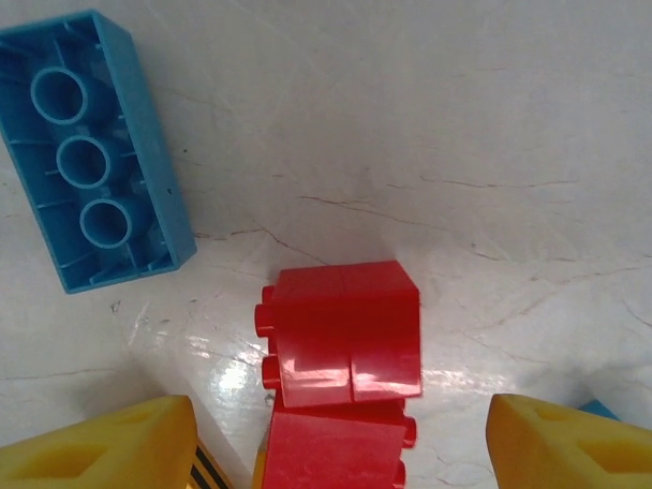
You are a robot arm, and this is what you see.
In a horizontally flipped copy of this image, which side of the red lego at (335, 455) would the blue lego at (79, 123) be on, left or right? -> right
Turning the photo 90 degrees so its right edge becomes the bottom, would the blue lego at (79, 123) be above or below the gripper? -> above
